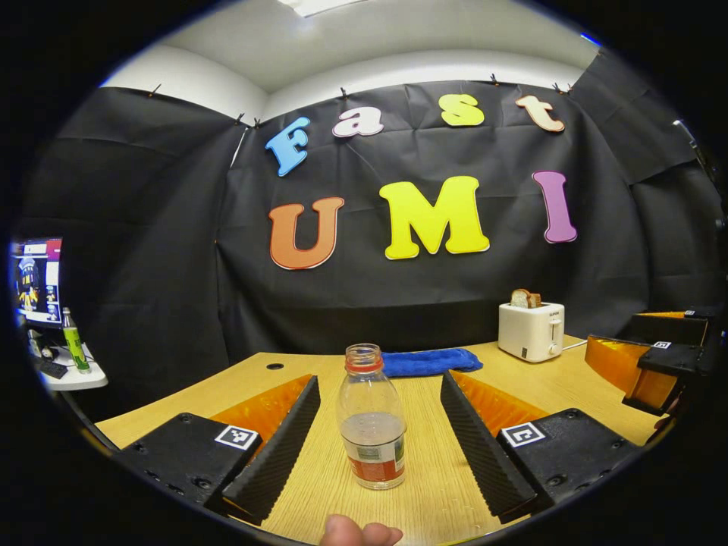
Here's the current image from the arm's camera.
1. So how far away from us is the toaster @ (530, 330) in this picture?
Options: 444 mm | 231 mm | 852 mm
444 mm
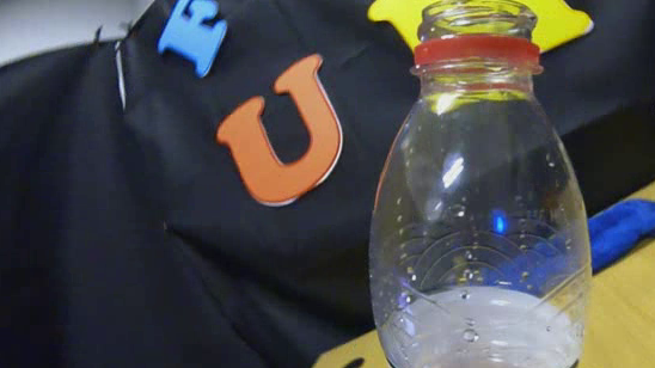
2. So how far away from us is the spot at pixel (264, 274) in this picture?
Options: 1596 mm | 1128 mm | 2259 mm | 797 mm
797 mm
